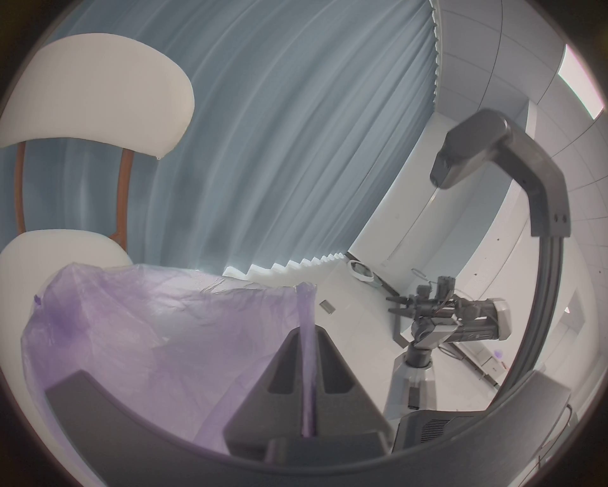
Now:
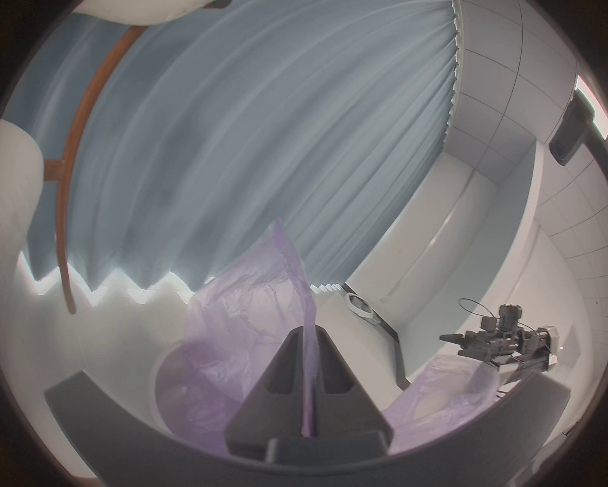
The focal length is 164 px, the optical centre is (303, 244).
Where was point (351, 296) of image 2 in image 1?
[353, 263]
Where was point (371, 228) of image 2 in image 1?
[363, 200]
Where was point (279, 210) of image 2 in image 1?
[269, 207]
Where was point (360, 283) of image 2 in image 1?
[361, 250]
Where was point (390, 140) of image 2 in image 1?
[364, 122]
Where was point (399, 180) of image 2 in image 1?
[384, 152]
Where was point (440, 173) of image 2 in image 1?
[432, 136]
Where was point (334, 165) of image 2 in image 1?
[309, 162]
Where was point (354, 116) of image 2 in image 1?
[319, 115]
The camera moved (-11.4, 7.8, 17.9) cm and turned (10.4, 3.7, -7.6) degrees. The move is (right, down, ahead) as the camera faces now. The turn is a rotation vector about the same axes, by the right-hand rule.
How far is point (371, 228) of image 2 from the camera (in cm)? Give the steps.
In image 1: (363, 200)
Lens distortion: small
Corrected for the turn = (363, 200) rotated by (-10.4, -3.7, 7.6) degrees = (353, 238)
Shift in x = 353 - 371 = -18 px
Pixels from centre = 353 - 303 = 50 px
Depth = (focal length * move right - pixels from centre * move ahead) / shift = (164 * (-11.4) - 50 * 17.9) / (-18) = (-1869.6 - 895) / (-18) = -2764.6 / (-18) = 153.6 cm
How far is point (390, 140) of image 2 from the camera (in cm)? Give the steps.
In image 1: (364, 122)
Lens distortion: too large to triangulate
Estimated depth: about 79.9 cm
